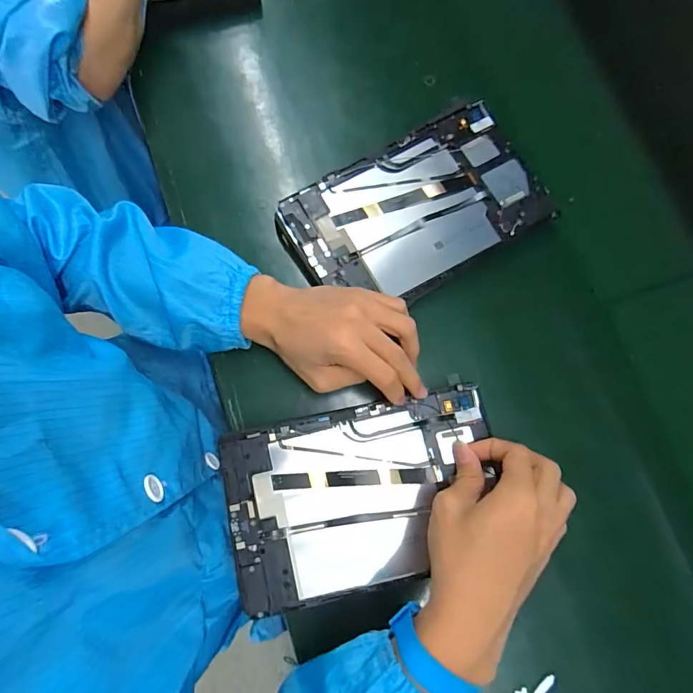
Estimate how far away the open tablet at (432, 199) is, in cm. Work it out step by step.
Endpoints: (304, 278), (519, 157)
Physical size: about 24.7 cm
Apparent size = sqrt((519 - 304)^2 + (278 - 157)^2) = 247 px
Focal length: about 420 px
Depth = focal length * physical size / apparent size = 420 * 24.7 / 247 = 42.0 cm
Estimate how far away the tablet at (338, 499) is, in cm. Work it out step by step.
Endpoints: (225, 496), (490, 435)
Physical size: about 24.2 cm
Apparent size = sqrt((490 - 225)^2 + (496 - 435)^2) = 272 px
Depth = focal length * physical size / apparent size = 420 * 24.2 / 272 = 37.4 cm
